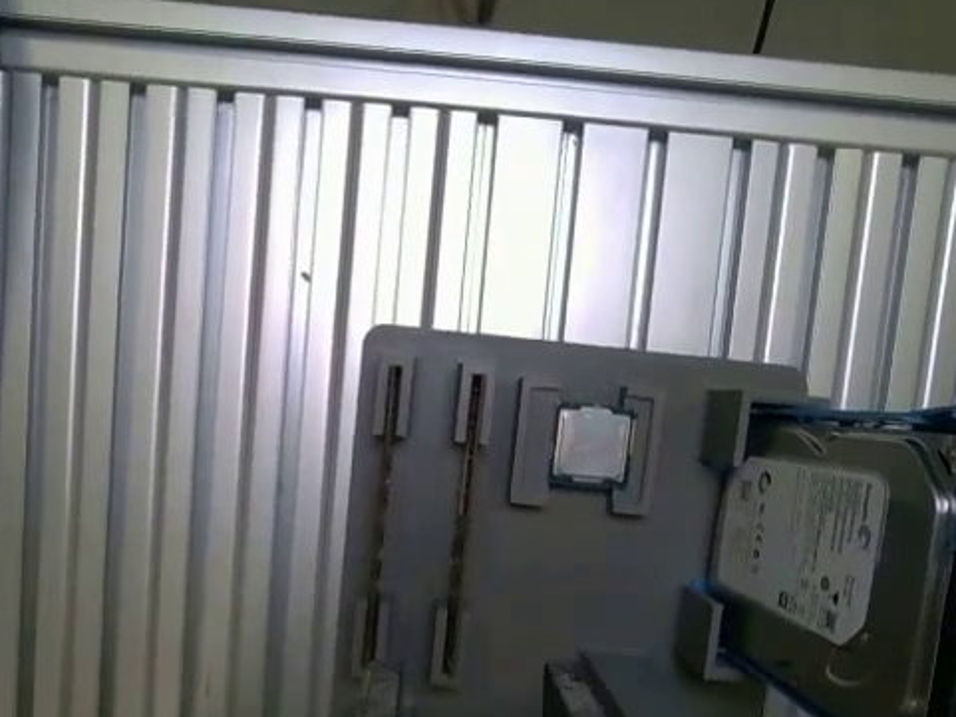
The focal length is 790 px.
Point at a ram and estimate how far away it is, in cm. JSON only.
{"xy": [460, 523], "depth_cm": 36.2}
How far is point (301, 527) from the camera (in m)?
0.372
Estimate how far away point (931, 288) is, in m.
0.366
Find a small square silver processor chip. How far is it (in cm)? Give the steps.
Pixel: (591, 447)
Edges: (586, 483), (599, 407)
Span in the image = sqrt((599 - 586)^2 + (483 - 407)^2) = 77 px
Actual span ≈ 3.5 cm
Depth = focal length * actual span / span in the image = 790 * 3.5 / 77 = 35.9 cm
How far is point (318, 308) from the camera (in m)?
0.363
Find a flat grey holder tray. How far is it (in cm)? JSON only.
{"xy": [575, 586], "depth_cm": 36.8}
